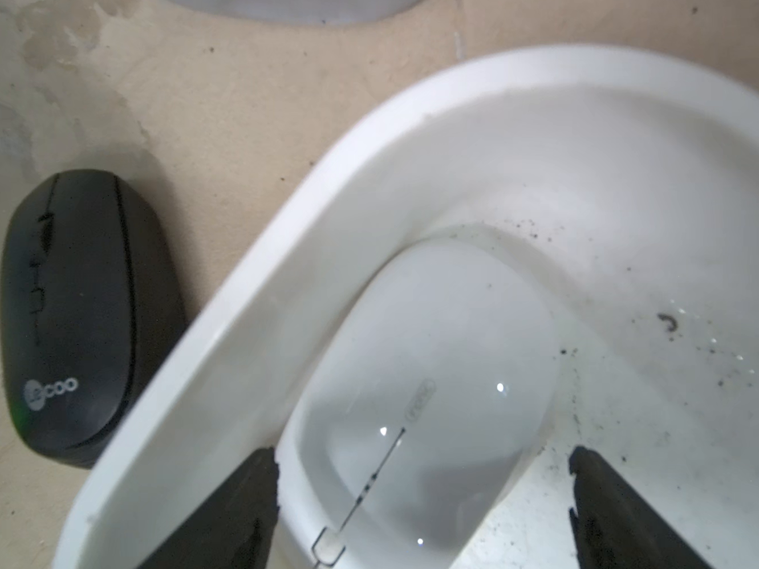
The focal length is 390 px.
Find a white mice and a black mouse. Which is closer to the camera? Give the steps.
White mice: at (417, 418), depth ~ 9.6 cm
Black mouse: at (94, 322), depth ~ 11.9 cm
Comparison: 9.6 < 11.9
Answer: white mice
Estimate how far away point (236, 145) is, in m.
0.139
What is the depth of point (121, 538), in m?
0.078
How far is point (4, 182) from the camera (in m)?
0.157
